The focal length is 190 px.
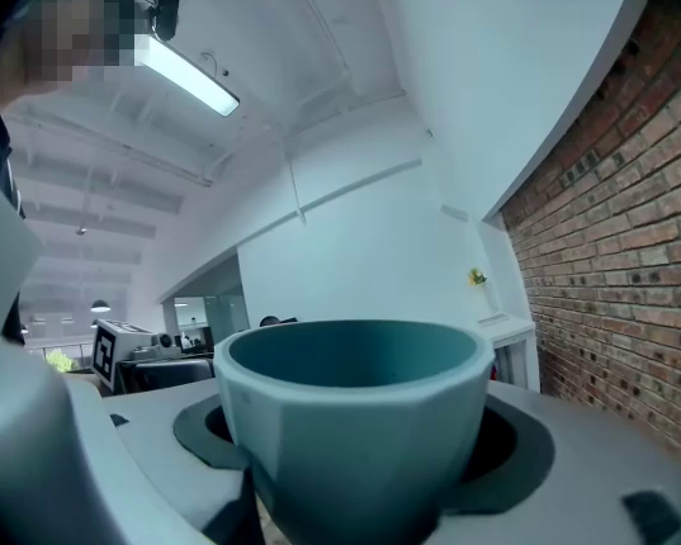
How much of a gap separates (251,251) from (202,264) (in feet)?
3.459

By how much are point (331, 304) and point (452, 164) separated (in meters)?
1.548

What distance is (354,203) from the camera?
5.508 ft

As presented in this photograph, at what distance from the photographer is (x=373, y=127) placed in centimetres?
159.6

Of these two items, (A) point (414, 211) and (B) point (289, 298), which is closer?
(A) point (414, 211)

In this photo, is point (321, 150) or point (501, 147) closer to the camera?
point (501, 147)

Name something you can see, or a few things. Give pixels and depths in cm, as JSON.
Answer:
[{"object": "cup", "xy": [354, 442], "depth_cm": 4.3}]

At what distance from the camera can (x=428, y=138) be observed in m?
1.386

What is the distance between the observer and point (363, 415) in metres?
0.043

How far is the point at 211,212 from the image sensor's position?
2502 millimetres

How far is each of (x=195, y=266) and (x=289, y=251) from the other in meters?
1.823

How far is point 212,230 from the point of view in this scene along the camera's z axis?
8.028ft

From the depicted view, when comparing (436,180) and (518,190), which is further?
(436,180)

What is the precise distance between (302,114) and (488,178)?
2105 mm

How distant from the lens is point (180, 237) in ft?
9.457

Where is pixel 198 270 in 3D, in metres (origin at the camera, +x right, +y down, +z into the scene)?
(-2.200, -0.031, 2.627)

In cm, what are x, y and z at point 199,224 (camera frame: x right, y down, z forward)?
(-220.7, -73.6, 261.6)

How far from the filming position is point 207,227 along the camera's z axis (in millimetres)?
2513
